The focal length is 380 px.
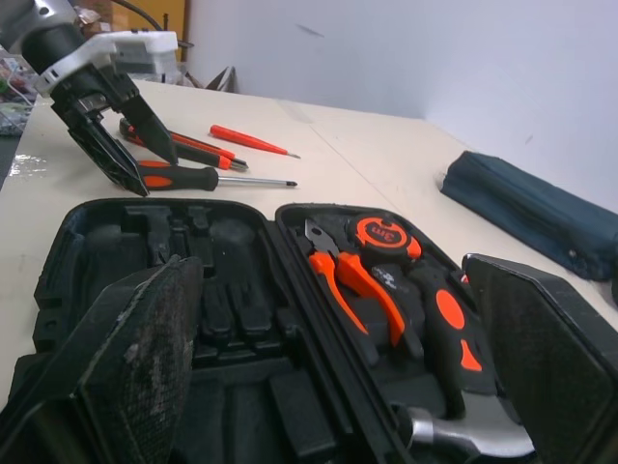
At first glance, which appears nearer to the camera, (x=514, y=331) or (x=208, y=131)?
(x=514, y=331)

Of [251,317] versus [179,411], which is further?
[251,317]

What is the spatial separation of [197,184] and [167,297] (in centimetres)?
31.8

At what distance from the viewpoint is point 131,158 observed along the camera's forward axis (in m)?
0.319

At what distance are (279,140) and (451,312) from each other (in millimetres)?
385

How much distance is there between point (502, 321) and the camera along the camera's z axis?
3.20 inches

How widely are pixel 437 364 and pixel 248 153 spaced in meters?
0.357

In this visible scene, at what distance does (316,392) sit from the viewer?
20.3 cm

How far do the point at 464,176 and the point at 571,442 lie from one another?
1.718ft

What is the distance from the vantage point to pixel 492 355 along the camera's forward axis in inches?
3.39

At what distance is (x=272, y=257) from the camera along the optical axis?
0.912 feet

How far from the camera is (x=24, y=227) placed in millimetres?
275

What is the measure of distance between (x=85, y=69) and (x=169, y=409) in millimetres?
316

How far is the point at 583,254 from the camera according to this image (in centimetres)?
45.1

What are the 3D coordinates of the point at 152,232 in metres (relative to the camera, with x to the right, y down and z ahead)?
(-0.113, -0.001, 0.272)

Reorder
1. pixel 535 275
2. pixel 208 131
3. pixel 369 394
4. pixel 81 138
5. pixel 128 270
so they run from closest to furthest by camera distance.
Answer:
pixel 535 275, pixel 369 394, pixel 128 270, pixel 81 138, pixel 208 131

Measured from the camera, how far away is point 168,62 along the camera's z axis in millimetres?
296

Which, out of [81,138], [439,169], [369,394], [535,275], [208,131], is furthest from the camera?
[439,169]

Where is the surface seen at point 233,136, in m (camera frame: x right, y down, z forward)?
(-0.101, -0.128, 0.505)

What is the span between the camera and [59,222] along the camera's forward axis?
28.7 centimetres

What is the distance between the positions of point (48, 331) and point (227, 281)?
107mm

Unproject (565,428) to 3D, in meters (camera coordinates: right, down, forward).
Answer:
(0.043, 0.033, 0.063)

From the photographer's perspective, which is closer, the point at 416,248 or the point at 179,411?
the point at 179,411
